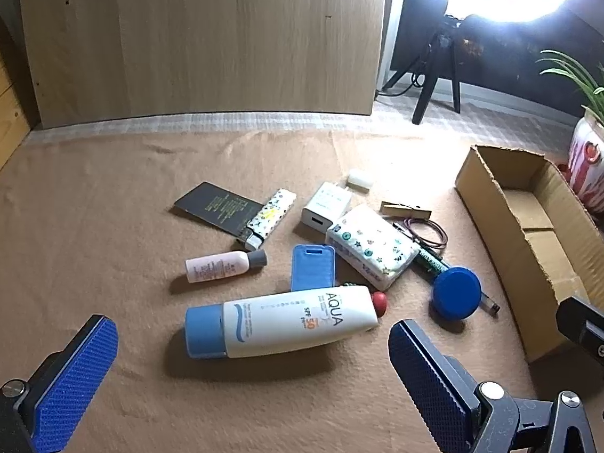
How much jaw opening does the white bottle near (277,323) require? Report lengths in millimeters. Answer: 42 mm
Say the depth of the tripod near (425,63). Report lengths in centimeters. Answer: 43.9 cm
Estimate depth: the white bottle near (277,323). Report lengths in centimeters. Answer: 22.6 cm
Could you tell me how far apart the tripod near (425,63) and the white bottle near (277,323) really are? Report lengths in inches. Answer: 18.7 in
